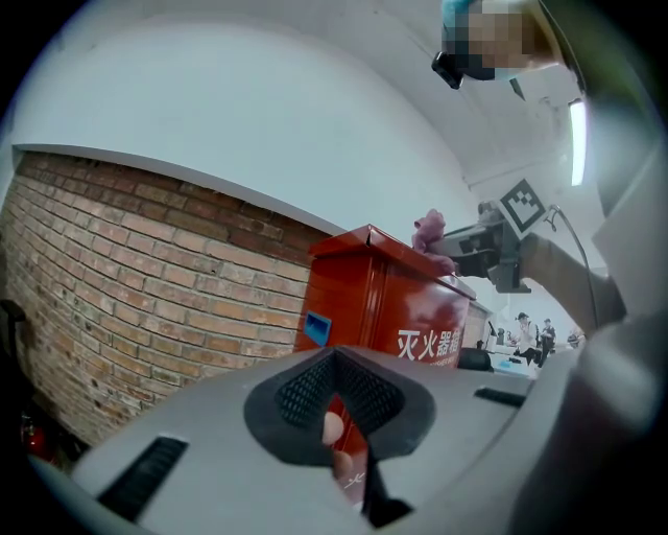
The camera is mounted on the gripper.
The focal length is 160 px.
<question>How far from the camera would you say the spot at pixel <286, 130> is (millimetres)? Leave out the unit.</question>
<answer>423</answer>
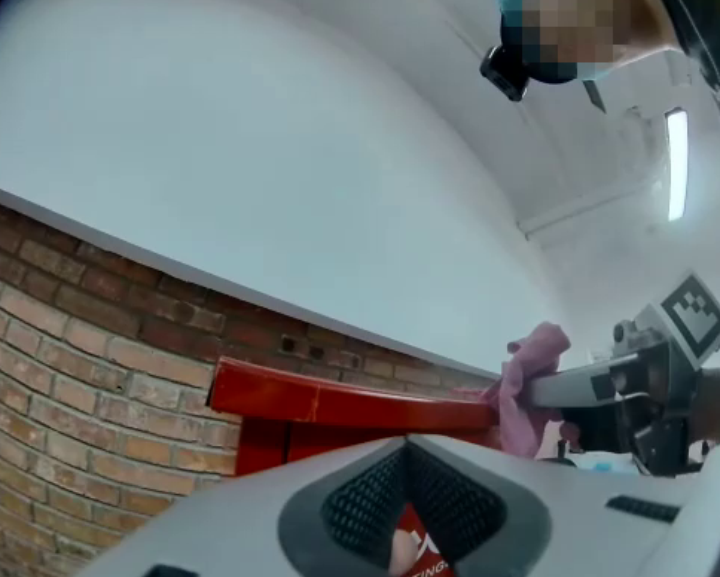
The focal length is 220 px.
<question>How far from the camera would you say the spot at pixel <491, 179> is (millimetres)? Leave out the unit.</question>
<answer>1516</answer>
